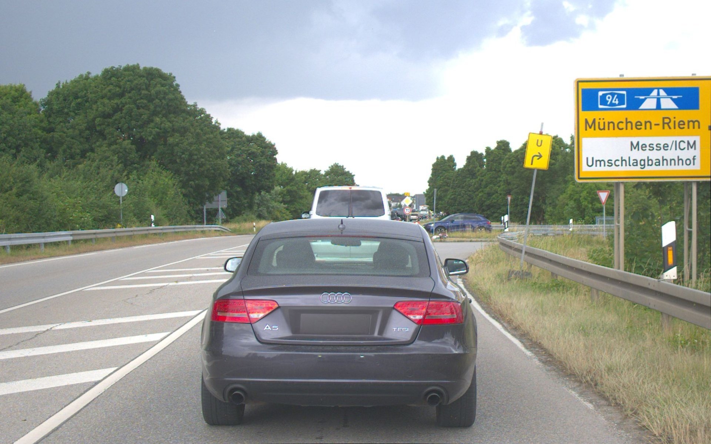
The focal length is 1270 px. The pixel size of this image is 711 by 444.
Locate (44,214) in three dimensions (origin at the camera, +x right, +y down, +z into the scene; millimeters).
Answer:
(-10666, -95, 43889)

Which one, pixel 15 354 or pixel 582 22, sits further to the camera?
pixel 582 22

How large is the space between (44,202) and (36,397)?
3440cm

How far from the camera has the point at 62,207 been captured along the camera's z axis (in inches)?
1841

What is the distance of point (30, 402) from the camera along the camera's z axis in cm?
966

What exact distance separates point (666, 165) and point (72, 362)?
31.9 ft

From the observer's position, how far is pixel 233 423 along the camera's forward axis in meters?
7.99

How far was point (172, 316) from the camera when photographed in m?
17.0

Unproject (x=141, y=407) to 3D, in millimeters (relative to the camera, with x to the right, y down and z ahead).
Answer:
(-1580, 1407, 9453)

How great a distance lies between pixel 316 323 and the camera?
7.49 meters

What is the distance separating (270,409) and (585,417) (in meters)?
2.74

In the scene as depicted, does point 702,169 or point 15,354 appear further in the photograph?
point 702,169

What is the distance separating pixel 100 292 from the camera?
21564 mm

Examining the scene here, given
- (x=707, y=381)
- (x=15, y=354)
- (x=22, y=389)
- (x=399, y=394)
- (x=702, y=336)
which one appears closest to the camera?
(x=399, y=394)

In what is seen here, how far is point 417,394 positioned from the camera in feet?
24.2

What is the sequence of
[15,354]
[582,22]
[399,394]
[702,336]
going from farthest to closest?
[582,22] → [15,354] → [702,336] → [399,394]

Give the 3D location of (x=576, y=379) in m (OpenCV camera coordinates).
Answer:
(1.93, 1.39, 10.98)

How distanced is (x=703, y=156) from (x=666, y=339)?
6721mm

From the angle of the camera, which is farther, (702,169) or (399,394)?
(702,169)

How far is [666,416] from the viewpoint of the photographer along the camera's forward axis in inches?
334

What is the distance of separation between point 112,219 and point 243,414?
49192 mm

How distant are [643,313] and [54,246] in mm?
28852

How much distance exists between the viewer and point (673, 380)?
31.3ft
